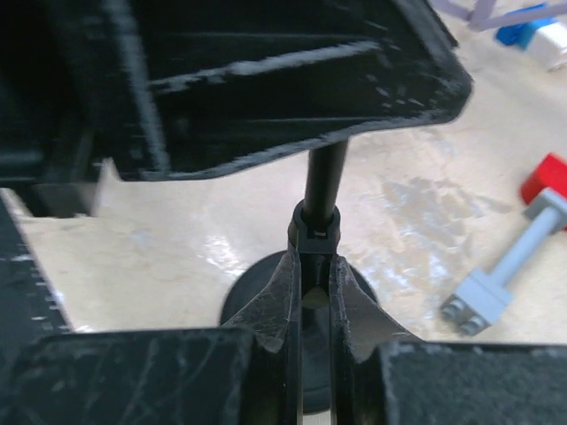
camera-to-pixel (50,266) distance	0.31 metres
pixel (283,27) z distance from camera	0.07 metres
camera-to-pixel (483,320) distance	0.24 metres
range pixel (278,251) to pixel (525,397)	0.28 metres
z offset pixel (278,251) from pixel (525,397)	0.28 metres
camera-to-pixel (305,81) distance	0.08 metres
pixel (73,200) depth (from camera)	0.07 metres
